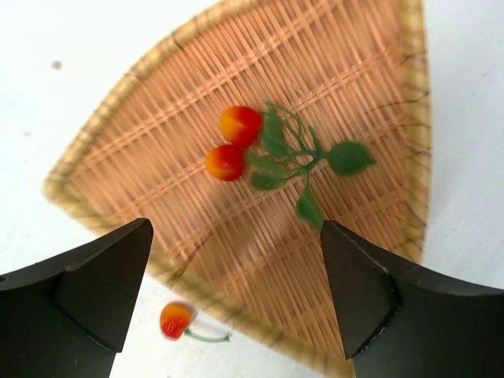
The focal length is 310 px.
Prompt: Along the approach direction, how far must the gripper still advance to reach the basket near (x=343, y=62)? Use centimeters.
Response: 8.5 centimeters

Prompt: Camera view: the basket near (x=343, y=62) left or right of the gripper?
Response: right

